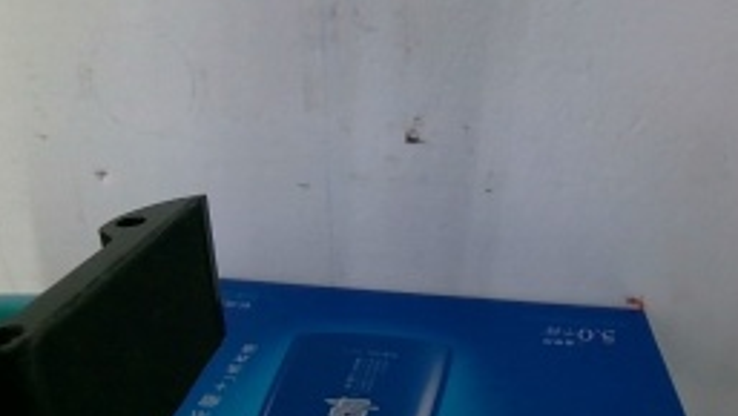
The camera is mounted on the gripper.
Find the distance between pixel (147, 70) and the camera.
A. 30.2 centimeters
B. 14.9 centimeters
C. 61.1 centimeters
A.
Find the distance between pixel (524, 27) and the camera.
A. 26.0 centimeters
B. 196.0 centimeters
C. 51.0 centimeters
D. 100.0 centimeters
A.
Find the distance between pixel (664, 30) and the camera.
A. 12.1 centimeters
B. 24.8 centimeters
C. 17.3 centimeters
B.
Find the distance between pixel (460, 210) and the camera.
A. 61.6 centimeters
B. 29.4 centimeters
B.
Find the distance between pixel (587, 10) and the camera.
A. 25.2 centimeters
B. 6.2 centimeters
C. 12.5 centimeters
A.
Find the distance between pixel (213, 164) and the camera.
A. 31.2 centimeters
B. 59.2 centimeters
A.
